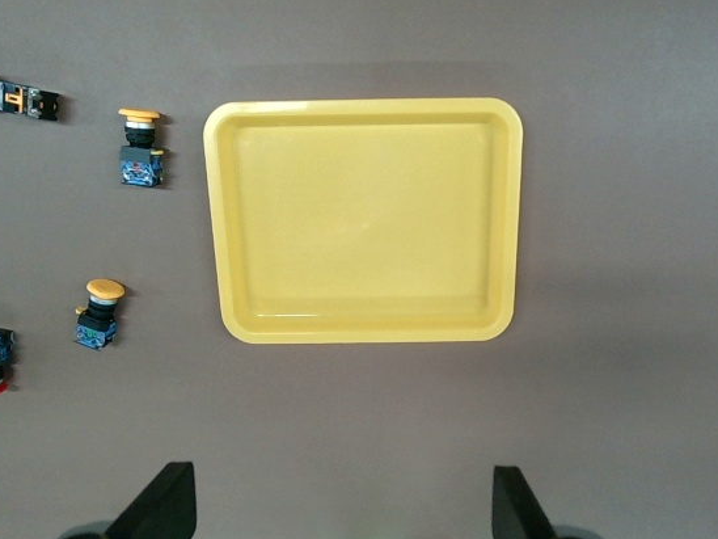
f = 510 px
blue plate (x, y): Not in frame
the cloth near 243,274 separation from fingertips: Can't see any cloth
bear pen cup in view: 0
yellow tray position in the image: 360,106
